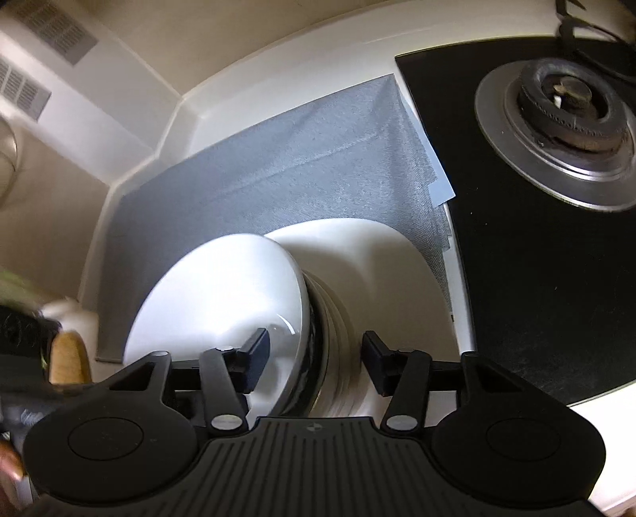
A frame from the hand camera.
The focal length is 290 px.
<question>Camera-to-spot at (x=509, y=220) range?
Options: 183 millimeters | 322 millimeters</question>
<answer>183 millimeters</answer>
<question>Using depth, how far is the spot at (x=479, y=319) from the spot at (x=321, y=233)?
Options: 29 millimeters | 120 millimeters | 59 millimeters</question>
<answer>120 millimeters</answer>
<question>Give me the range from the camera to the spot at (x=321, y=233).
Options: 183 millimeters | 98 millimeters | 340 millimeters | 631 millimeters</question>
<answer>183 millimeters</answer>
<question>What depth does the camera see the spot at (x=189, y=119) at?
Options: 494 millimeters | 251 millimeters</question>
<answer>494 millimeters</answer>
<question>Say the depth of the spot at (x=392, y=182).
Options: 54 millimeters | 235 millimeters | 112 millimeters</question>
<answer>235 millimeters</answer>
<question>How far back from the lens is the spot at (x=99, y=241)?
Options: 1242 millimeters | 731 millimeters | 431 millimeters</question>
<answer>431 millimeters</answer>
<question>Find the distance between the spot at (x=479, y=319) and the camera.
Options: 176 millimeters | 332 millimeters | 93 millimeters | 630 millimeters</question>
<answer>176 millimeters</answer>
<question>distance from camera to the spot at (x=382, y=346)?
Options: 990 millimeters | 230 millimeters | 477 millimeters | 111 millimeters</question>
<answer>111 millimeters</answer>
